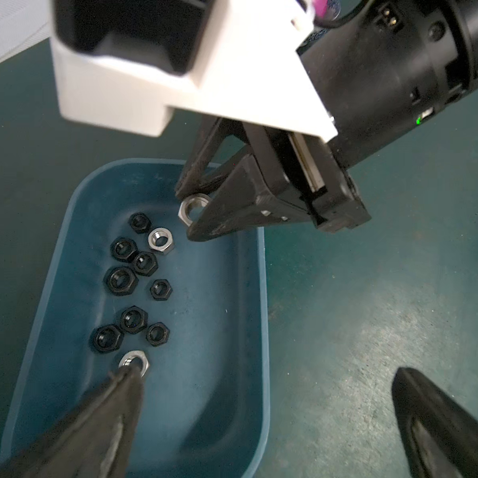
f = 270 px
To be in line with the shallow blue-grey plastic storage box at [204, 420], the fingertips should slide 2.1 in to the left.
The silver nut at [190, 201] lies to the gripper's left.
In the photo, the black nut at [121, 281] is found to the left of the gripper.
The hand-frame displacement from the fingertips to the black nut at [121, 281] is 5.6 in to the left, 2.7 in down and 5.9 in forward.
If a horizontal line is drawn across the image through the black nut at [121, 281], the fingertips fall below it.
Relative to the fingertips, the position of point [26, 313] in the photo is higher.
